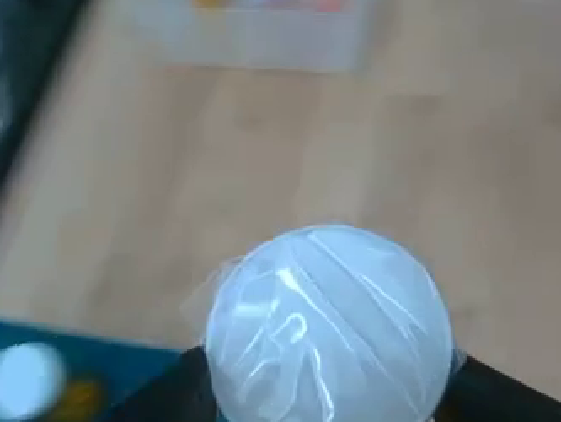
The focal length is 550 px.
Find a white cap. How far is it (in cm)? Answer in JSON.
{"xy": [24, 373], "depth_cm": 31.4}
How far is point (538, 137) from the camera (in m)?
0.376
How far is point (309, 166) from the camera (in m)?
0.407
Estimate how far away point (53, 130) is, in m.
0.478
